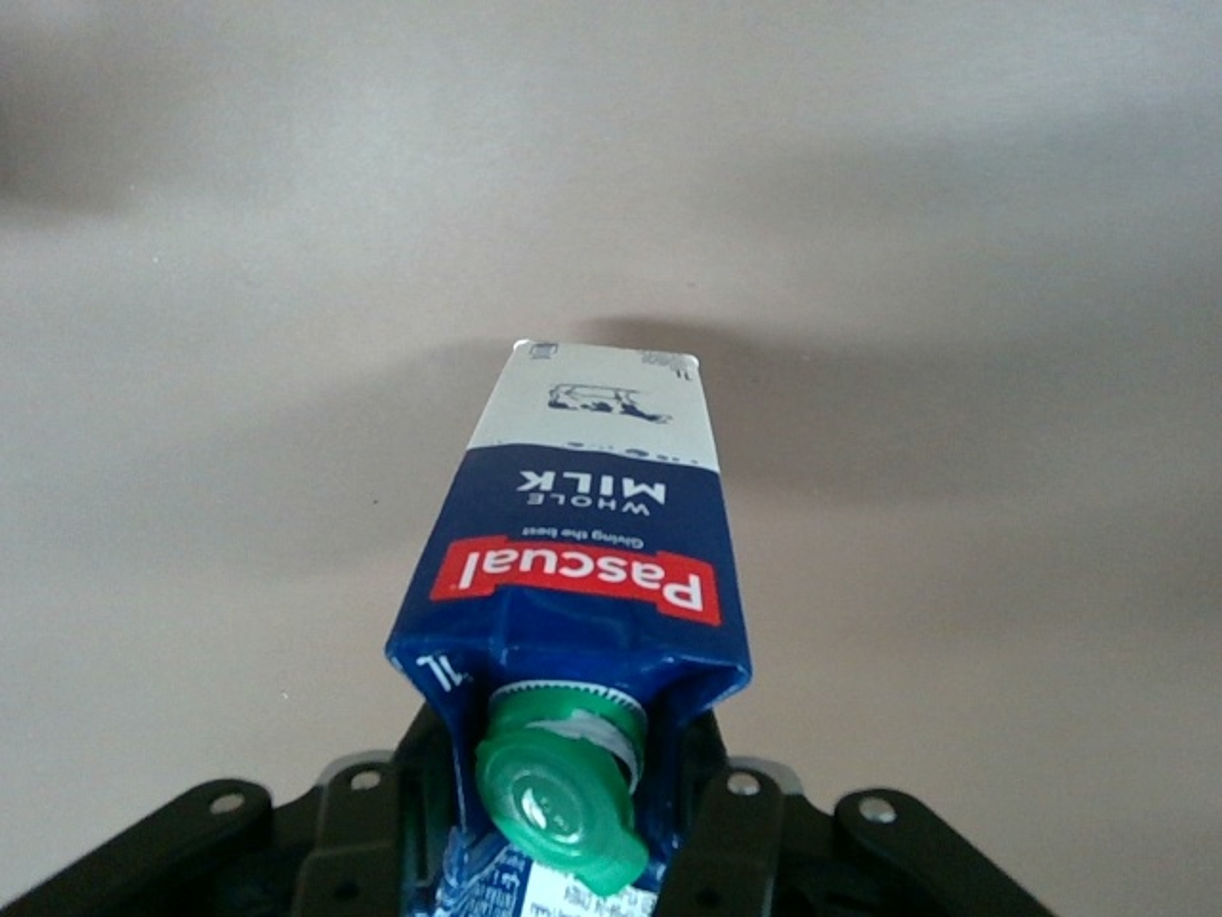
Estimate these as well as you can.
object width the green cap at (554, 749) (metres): 0.03
